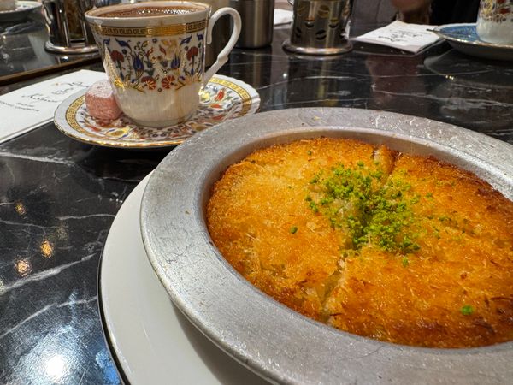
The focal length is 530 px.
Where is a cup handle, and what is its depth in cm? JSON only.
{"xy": [230, 43], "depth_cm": 30.6}
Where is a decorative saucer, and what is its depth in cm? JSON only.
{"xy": [146, 137], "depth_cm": 26.7}
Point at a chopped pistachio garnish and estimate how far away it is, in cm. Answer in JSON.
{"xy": [368, 207], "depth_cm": 20.9}
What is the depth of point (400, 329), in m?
0.17
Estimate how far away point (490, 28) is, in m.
0.42
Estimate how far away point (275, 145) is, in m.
0.24
